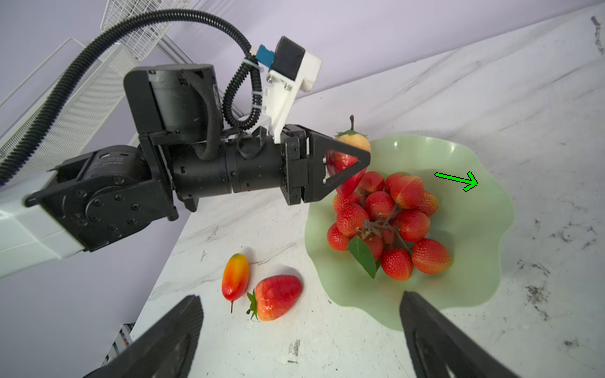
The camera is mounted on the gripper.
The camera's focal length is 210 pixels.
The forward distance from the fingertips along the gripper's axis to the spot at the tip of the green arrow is 5 inches.
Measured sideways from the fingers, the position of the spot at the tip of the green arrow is 7 inches right.
